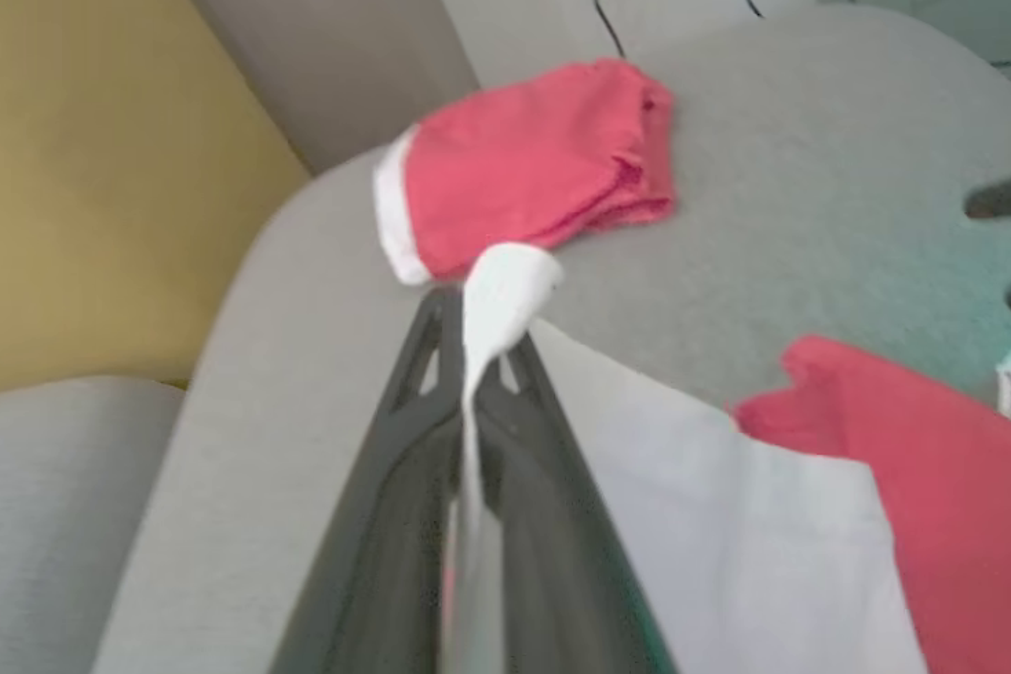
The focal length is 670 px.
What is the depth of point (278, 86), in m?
0.761
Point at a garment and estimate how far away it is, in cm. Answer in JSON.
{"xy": [535, 163], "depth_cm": 36.5}
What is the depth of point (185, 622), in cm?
29.6
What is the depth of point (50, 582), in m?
0.408
